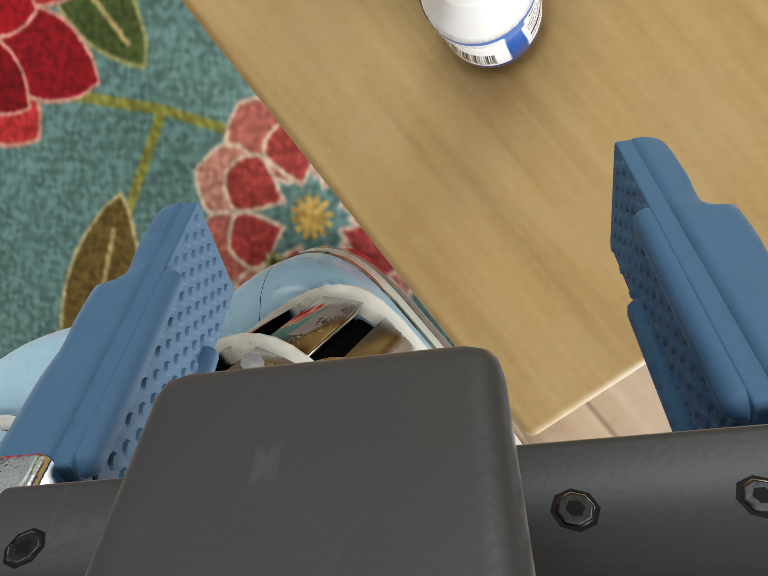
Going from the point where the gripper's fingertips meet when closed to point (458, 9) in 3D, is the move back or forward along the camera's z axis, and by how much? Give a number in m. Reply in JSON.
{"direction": "forward", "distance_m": 0.084}

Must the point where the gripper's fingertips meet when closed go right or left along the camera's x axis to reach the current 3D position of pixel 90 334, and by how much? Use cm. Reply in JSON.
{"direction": "left", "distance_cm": 5.9}

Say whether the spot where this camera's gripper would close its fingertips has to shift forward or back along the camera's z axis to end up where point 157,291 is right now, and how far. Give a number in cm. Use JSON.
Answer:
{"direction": "back", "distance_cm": 2.9}

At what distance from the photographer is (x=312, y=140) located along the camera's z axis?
0.355 meters

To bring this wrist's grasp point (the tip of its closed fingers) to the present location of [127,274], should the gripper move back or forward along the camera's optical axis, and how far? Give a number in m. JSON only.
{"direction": "back", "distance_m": 0.023}

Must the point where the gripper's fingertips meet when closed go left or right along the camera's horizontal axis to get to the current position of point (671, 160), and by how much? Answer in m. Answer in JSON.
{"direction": "right", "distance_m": 0.052}

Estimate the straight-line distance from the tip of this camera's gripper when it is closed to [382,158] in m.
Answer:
0.197

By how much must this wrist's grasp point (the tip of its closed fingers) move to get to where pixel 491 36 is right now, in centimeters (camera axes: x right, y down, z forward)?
(3.7, -8.2, 9.9)

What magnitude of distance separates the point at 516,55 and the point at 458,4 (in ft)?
0.273

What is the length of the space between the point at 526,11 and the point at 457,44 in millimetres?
29

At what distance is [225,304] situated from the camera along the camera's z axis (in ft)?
0.535

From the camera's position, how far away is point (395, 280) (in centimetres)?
83.7

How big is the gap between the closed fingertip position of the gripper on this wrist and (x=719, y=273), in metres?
0.073

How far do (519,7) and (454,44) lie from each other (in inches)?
1.31

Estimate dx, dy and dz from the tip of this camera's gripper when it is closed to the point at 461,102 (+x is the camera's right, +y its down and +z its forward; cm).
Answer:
(3.4, -7.8, 17.5)

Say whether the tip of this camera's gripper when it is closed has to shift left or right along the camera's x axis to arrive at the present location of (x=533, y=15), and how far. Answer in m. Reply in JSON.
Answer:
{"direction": "right", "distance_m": 0.060}

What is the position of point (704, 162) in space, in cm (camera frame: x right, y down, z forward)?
(15.1, -5.9, 30.9)

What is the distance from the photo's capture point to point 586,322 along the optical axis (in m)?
0.335

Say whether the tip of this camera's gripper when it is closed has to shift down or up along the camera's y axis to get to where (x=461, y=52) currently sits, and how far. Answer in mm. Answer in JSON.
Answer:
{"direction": "up", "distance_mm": 92}

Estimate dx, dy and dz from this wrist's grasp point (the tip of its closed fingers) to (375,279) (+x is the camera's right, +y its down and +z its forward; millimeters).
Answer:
(-15, 6, 611)
